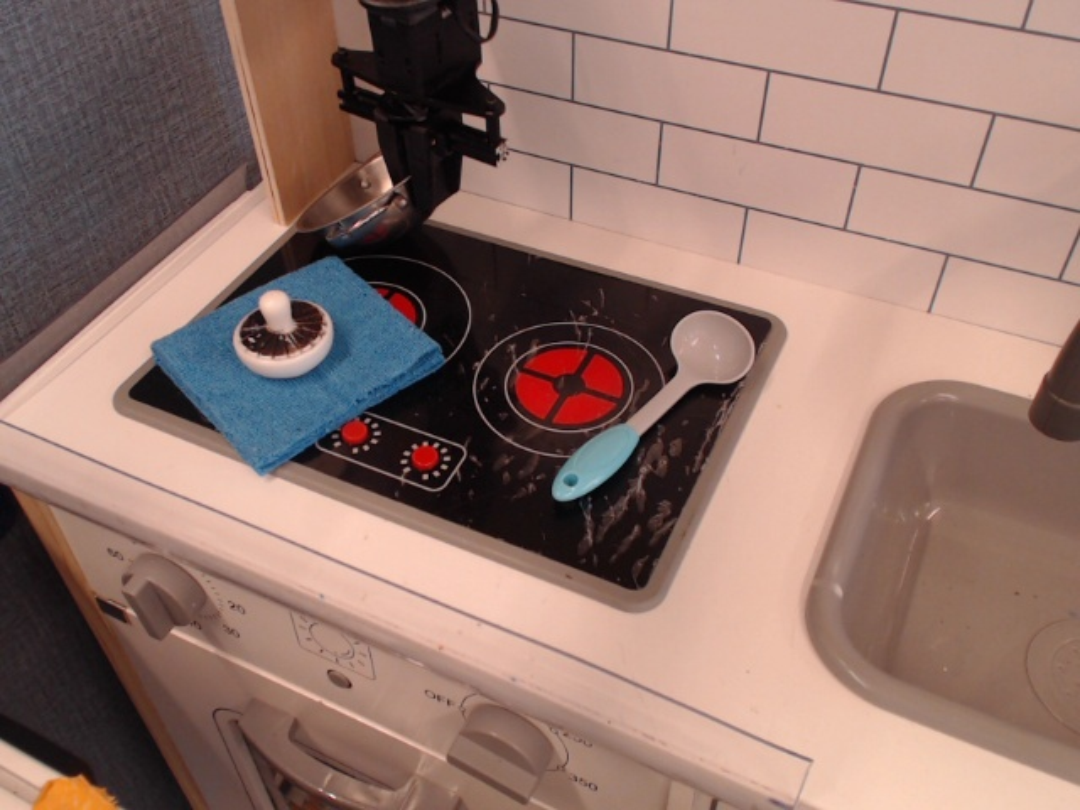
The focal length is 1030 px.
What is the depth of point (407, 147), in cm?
51.2
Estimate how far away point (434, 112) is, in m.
0.486
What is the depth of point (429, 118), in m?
0.488
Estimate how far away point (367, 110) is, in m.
0.515
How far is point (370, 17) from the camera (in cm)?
46.3
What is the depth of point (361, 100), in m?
0.512
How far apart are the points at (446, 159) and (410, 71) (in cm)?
4.7
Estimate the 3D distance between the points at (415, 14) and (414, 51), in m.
0.018
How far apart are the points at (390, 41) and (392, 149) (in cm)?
5.7
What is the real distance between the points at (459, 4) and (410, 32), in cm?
3.2
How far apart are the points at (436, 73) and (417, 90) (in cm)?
1.2
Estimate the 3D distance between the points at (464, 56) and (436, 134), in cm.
4.0
